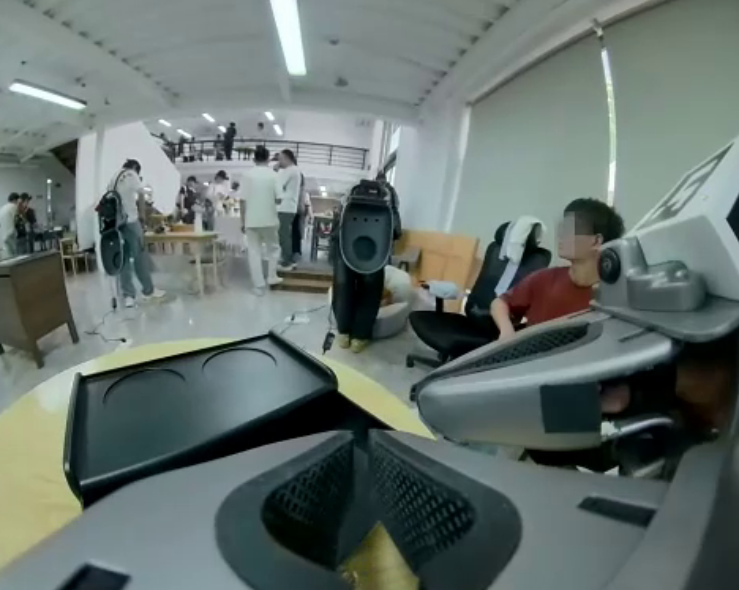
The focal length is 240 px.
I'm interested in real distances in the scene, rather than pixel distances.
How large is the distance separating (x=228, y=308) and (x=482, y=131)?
11.871 ft

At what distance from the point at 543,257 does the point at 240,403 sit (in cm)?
172.4

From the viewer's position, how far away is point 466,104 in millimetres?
2586

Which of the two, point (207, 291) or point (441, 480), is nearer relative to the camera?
point (441, 480)

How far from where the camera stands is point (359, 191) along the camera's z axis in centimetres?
146.1

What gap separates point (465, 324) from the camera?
1585mm

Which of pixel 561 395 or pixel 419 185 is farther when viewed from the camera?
pixel 419 185

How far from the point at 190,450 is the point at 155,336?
2.355 m

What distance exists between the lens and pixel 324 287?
3.563 metres

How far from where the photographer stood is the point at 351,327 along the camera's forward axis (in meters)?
1.852

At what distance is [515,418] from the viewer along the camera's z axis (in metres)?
0.075

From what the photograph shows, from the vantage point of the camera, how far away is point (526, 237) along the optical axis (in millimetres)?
1430

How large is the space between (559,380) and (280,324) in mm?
2488

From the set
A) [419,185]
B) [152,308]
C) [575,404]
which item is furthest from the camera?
[419,185]

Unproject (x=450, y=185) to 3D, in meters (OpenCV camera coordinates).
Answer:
(1.044, -1.424, 2.920)

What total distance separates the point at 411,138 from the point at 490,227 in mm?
2641

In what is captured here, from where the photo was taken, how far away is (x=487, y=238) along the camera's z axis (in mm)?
2505

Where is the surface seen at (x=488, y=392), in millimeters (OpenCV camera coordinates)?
(46, 37, 83)

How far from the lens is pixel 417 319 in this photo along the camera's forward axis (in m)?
1.603

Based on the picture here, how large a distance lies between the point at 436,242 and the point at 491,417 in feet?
10.001

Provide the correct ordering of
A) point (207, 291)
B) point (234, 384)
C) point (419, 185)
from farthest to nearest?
point (419, 185) → point (207, 291) → point (234, 384)

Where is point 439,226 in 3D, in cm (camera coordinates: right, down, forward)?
(92.9, -91.8, 310.1)

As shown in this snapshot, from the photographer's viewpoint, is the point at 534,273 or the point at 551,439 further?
the point at 534,273
